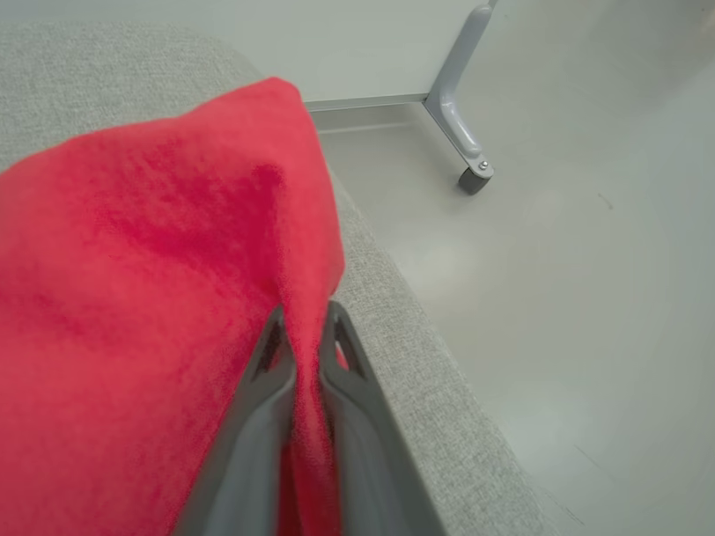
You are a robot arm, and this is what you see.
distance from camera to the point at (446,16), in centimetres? About 73.1 cm.
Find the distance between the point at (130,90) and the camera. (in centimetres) It's roughly 22.8 cm from the lens.
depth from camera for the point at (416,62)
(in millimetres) The point at (416,62) sits about 762 mm away.
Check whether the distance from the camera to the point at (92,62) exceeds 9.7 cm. yes
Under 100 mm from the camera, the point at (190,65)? no
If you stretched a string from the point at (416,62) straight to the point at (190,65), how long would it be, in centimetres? 59.6 cm or so.
